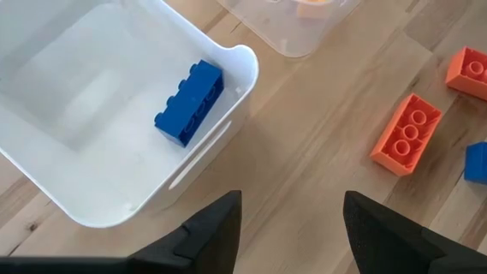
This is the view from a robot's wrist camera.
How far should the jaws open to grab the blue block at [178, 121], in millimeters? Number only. 29
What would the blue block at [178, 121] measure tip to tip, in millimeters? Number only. 65
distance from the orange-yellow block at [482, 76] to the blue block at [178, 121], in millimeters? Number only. 271
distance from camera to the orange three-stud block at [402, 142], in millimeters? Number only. 230
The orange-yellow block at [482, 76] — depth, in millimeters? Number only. 252
